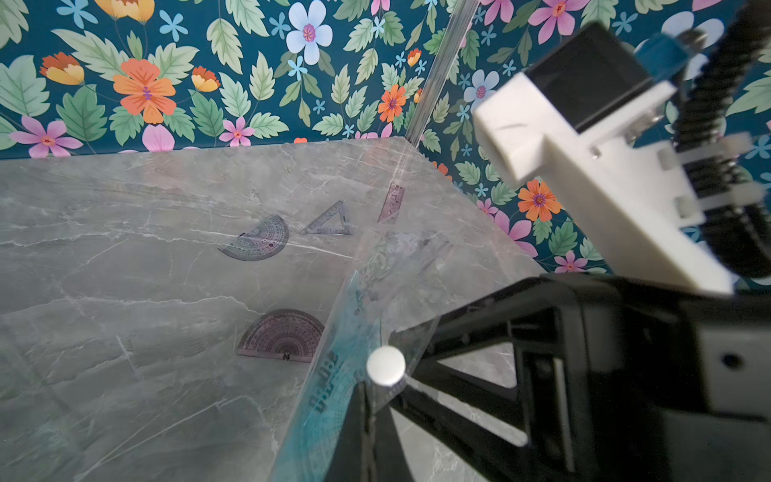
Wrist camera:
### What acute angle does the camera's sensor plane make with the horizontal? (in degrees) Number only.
48

